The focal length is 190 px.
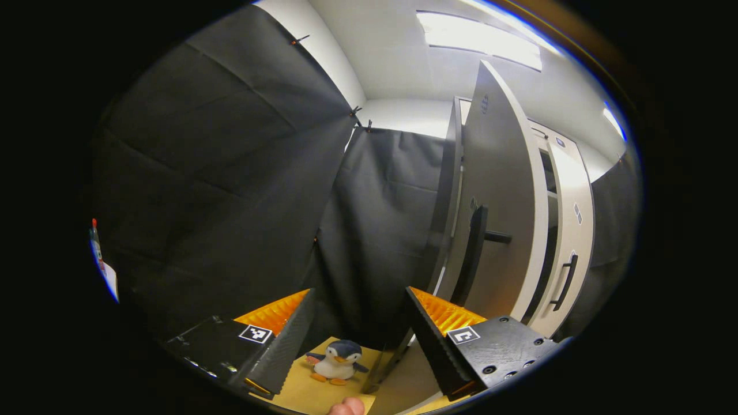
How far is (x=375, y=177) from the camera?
87.3 centimetres

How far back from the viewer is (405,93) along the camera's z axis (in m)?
1.49

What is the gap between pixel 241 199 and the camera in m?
0.43

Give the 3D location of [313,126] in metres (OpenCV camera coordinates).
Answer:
(-0.219, -0.376, 0.643)

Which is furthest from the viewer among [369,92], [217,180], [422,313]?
[369,92]

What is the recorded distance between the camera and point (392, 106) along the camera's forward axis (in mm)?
1549

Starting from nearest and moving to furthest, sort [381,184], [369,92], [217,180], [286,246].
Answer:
[217,180]
[286,246]
[381,184]
[369,92]

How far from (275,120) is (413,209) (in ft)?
2.27

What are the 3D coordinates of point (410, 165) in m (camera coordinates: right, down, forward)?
(0.217, -0.257, 0.895)

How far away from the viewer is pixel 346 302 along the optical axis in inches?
26.65

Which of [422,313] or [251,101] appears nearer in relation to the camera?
[422,313]

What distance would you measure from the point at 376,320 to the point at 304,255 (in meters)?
0.44

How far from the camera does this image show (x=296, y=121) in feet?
1.82

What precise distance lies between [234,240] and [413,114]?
68.06 inches

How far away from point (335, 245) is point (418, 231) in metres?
0.36

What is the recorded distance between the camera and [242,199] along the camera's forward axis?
1.417 feet

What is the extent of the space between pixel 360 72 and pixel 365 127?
101.2cm

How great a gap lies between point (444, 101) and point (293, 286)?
2.07 m

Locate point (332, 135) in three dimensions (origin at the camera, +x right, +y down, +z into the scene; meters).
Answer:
(-0.164, -0.384, 0.770)

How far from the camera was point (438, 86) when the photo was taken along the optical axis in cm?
128.9

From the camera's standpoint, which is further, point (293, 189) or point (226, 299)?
point (293, 189)

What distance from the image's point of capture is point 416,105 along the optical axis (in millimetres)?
1492
